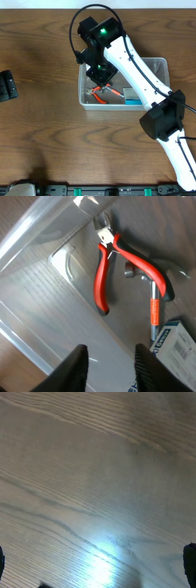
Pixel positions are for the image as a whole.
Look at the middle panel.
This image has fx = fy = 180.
In this image, is the box seen at <178, 354> less than 20 cm from the tips of the fingers?
Yep.
